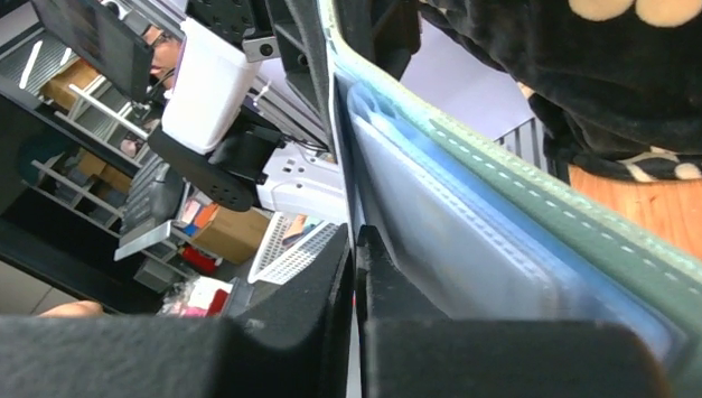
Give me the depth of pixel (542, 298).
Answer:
7.5 cm
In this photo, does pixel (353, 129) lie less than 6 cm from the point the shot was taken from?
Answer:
nope
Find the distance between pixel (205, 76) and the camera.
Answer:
38.7 cm
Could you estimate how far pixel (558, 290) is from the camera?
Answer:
7.2 cm
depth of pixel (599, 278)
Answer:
6.8 cm
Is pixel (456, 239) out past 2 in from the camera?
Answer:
yep
